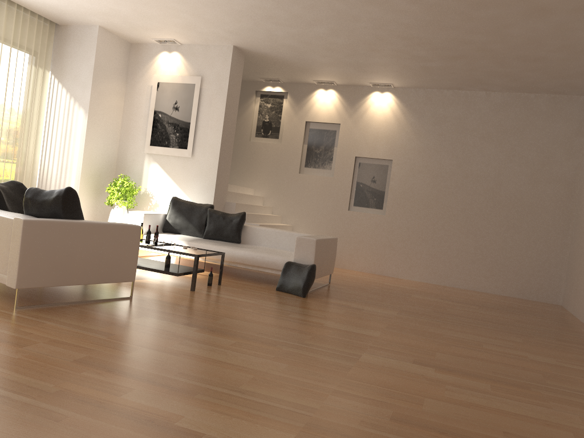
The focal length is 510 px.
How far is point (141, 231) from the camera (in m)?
6.40
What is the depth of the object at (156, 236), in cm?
647.7
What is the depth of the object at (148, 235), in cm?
640.6
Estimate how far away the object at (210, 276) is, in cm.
640.3
